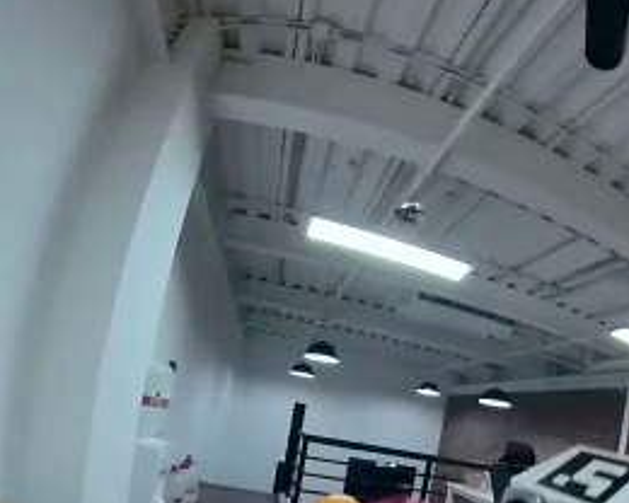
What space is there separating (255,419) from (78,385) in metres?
3.40

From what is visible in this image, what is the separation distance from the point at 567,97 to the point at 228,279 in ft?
12.68

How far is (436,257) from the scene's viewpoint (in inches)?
98.03

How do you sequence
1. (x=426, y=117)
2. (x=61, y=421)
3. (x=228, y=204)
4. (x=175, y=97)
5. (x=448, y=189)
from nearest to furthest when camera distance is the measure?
(x=61, y=421)
(x=175, y=97)
(x=426, y=117)
(x=448, y=189)
(x=228, y=204)

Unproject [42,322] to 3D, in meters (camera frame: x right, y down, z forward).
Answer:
(-0.978, 0.182, 1.142)

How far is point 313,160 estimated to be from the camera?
9.443 ft

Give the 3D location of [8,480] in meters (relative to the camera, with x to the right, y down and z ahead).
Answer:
(-1.068, 0.665, 0.848)

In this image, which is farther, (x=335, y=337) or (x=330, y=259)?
(x=335, y=337)

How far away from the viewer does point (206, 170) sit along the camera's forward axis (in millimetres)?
2888

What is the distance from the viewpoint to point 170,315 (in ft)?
9.18

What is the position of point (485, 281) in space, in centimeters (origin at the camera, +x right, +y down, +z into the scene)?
(186.1, 24.3, 389.7)

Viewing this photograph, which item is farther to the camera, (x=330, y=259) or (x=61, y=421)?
(x=330, y=259)

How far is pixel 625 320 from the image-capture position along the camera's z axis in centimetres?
363.3

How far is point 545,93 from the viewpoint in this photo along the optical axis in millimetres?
1857

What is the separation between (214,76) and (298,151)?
3.069 feet

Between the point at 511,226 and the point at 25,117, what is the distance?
3.12 m

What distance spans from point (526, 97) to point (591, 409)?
4.49 m

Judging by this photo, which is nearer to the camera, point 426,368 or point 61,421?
point 61,421

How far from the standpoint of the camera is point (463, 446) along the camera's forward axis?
14.037ft

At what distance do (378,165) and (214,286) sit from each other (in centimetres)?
220.0

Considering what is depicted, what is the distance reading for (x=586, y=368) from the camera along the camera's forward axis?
14.114 feet

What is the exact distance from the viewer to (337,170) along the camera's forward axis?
2.91 m

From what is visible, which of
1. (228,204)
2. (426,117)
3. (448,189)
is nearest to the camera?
(426,117)
